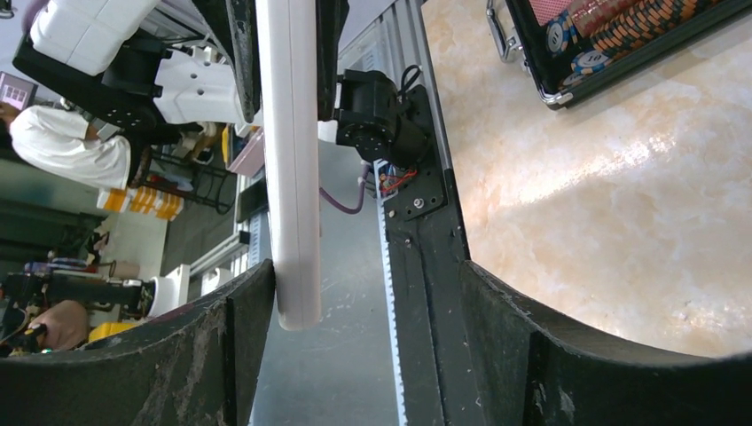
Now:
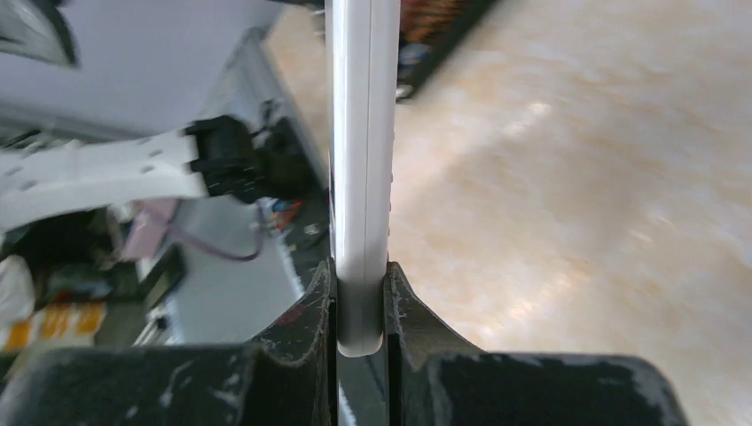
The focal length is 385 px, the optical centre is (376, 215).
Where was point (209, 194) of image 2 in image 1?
[336, 142]
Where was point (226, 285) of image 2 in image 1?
hidden
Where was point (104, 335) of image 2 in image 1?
[176, 225]
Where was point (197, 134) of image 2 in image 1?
[344, 83]
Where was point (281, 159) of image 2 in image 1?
[410, 127]
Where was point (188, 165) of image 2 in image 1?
[332, 109]
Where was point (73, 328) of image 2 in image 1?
[155, 211]
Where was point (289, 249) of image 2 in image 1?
[386, 214]
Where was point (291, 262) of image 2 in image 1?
[384, 226]
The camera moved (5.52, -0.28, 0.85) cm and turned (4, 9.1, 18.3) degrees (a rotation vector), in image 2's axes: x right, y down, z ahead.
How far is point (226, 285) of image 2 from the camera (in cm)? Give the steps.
In image 1: hidden, so can't triangulate
Depth by eye ≈ 63.8 cm
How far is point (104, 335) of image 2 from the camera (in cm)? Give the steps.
In image 1: (176, 225)
Lens distortion: small
Without the rotation = (176, 225) rotated by (-4, -9.1, -18.3) degrees = (109, 334)
Shift in x = 109 - 104 = 5 px, too small to triangulate
Depth by eye ≈ 331.2 cm
